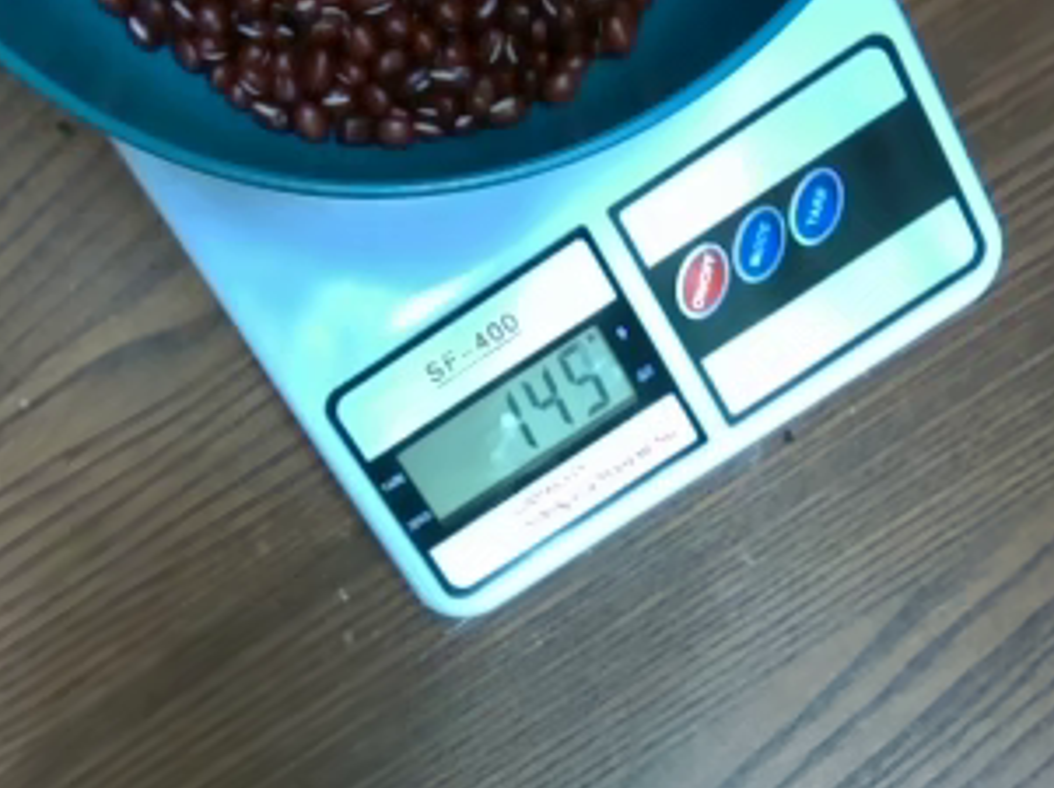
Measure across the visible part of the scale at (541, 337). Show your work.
True size: about 15.3 cm
Edges: (285, 394), (899, 3)
Size in the image = sqrt((899 - 285)^2 + (394 - 3)^2) = 728 px
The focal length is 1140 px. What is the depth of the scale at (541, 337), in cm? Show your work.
Depth = focal length * true size / size in the image = 1140 * 15.3 / 728 = 24.0 cm
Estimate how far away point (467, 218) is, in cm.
24.1
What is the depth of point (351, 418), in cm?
25.0
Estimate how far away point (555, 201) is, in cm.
24.1
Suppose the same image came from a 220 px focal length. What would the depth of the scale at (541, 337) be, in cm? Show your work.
Depth = focal length * true size / size in the image = 220 * 15.3 / 728 = 4.6 cm
